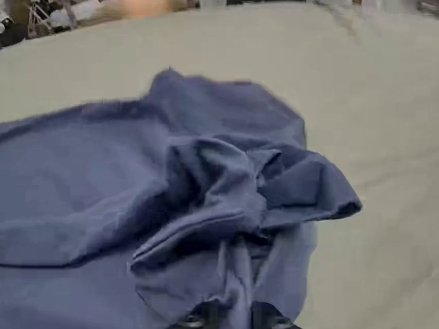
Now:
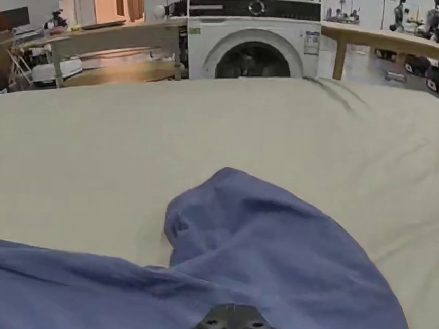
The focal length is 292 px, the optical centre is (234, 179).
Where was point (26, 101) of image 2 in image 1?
[34, 49]
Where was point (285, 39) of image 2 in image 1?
out of view
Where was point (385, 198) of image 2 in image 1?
[370, 127]
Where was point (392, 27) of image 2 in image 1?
out of view
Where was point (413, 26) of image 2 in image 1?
out of view
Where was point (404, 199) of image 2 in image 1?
[393, 129]
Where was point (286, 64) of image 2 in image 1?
out of view
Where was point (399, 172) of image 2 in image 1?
[394, 100]
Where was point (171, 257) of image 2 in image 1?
moved
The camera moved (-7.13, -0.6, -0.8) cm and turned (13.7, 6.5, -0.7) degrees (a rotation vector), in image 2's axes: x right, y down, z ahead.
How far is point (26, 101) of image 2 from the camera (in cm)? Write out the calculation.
In image 1: (34, 49)
Lens distortion: too large to triangulate
Depth by eye ~ 74.3 cm
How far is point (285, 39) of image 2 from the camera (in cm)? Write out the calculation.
In image 1: out of view, so can't triangulate
Depth by eye ~ 116.5 cm
